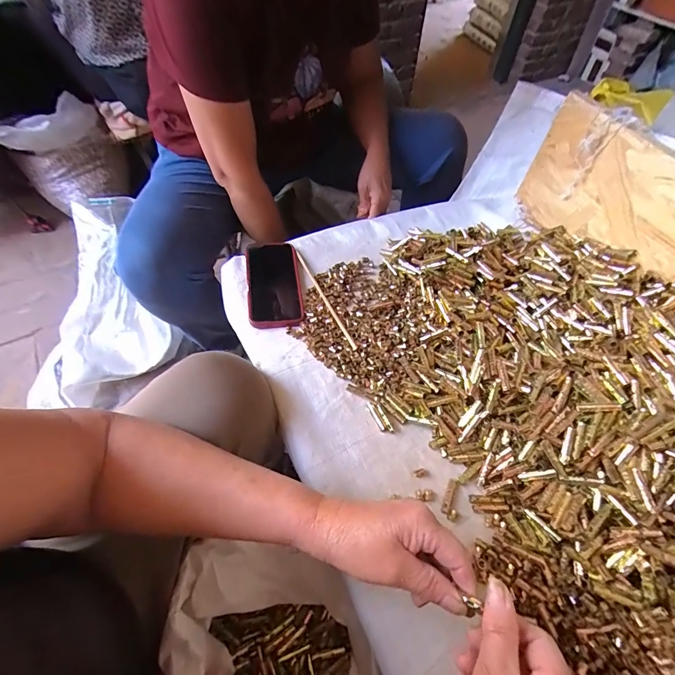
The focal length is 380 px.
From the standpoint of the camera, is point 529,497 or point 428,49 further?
point 428,49

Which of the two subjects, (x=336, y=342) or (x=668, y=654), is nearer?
(x=668, y=654)

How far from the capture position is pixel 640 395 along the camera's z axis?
15.67 inches

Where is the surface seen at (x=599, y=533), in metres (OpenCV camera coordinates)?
(0.257, 0.192, 0.368)

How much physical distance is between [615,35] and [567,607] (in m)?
2.445

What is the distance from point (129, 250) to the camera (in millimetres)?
557

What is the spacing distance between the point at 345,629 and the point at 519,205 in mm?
711

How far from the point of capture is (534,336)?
1.706 feet

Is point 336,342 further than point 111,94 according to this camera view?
No

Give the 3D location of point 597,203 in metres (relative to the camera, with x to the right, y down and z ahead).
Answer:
(0.391, -0.201, 0.564)

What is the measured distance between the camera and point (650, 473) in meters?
0.366

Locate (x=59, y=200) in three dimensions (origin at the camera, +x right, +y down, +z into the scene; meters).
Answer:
(-0.745, -0.368, 1.004)

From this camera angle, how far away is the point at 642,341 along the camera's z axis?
47.2cm

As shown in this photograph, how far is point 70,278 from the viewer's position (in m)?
1.000

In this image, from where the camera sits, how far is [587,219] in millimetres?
586

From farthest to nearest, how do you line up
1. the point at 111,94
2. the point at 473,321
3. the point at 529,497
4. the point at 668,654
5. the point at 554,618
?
1. the point at 111,94
2. the point at 473,321
3. the point at 529,497
4. the point at 554,618
5. the point at 668,654

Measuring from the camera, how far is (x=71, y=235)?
3.427ft

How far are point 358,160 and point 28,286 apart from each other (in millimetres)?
921

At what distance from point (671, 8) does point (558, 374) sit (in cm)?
207.3

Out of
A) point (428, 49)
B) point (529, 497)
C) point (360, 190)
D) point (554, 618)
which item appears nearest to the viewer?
point (554, 618)

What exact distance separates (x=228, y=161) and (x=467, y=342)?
1.495ft

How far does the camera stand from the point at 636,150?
490 mm

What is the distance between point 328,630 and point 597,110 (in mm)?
774
